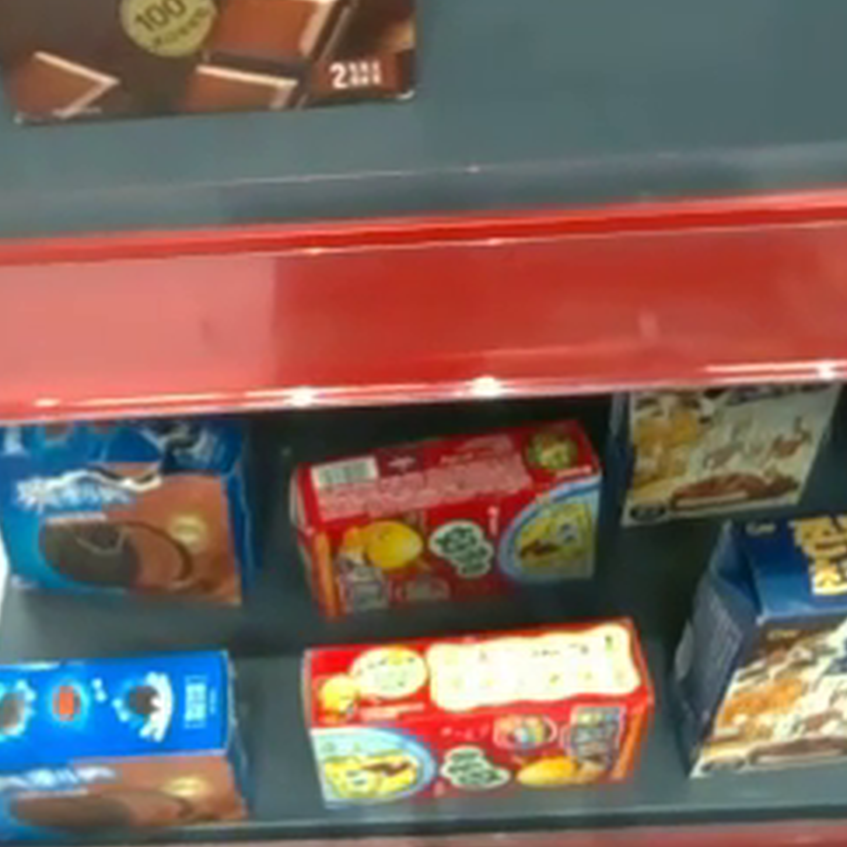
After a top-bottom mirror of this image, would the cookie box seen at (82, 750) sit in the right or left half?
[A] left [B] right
[A]
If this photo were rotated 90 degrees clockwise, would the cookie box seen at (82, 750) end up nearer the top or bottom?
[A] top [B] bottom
[A]
